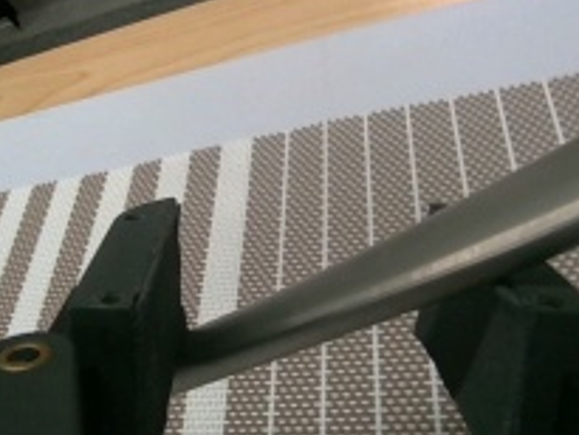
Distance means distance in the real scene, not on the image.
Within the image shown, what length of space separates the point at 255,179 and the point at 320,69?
0.050 meters

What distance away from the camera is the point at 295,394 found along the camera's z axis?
0.484 feet

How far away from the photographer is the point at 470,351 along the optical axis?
88 millimetres

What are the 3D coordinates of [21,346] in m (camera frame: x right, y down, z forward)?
(-0.032, 0.015, 0.070)

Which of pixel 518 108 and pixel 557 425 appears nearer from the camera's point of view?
pixel 557 425

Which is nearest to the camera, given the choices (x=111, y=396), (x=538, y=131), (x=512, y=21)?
(x=111, y=396)

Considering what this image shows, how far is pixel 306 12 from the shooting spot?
27.1cm

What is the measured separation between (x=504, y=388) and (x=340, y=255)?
0.090 meters

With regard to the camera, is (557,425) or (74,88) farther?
(74,88)

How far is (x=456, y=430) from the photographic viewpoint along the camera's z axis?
0.132 m

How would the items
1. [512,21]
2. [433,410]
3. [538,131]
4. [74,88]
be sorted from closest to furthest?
[433,410] < [538,131] < [512,21] < [74,88]

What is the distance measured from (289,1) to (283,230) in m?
0.145

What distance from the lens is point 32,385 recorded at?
0.209ft

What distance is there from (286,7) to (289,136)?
0.105m

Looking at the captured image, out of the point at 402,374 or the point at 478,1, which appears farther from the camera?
the point at 478,1

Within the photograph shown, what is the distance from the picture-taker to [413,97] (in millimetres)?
193

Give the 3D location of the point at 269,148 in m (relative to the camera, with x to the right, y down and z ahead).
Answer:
(-0.007, -0.023, 0.200)

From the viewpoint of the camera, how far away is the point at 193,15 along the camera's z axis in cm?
30.3

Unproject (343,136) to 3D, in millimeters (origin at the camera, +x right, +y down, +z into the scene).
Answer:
(16, -25, 193)

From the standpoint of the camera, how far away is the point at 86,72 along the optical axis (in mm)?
306

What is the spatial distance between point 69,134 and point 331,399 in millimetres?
161

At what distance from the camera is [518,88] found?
7.14 inches

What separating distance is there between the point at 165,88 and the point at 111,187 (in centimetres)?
4.9
